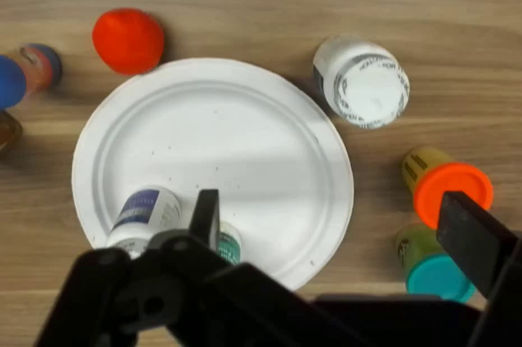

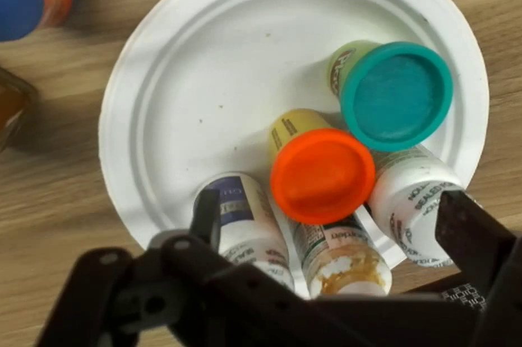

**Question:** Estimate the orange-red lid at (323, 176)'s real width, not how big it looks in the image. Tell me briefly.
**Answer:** Just about 5.0 centimetres.

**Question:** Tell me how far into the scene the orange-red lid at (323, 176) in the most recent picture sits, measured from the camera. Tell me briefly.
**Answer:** It's 20.0 centimetres away.

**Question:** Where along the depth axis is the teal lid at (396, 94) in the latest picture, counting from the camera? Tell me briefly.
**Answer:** That's 19.0 centimetres.

